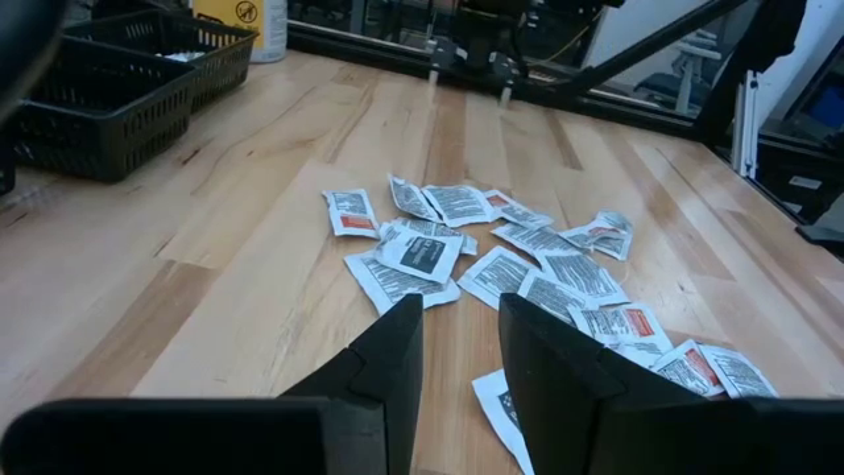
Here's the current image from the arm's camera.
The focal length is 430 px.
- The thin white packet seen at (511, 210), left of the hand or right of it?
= right
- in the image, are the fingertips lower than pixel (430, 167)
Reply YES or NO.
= YES
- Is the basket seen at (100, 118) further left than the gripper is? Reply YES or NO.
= YES
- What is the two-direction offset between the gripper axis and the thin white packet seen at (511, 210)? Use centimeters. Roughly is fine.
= right by 6, down by 4
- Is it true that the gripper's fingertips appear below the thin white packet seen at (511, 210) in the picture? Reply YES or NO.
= YES
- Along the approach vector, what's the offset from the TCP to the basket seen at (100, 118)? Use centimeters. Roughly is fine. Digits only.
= 15
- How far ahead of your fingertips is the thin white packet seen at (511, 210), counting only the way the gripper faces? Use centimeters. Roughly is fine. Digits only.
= 24
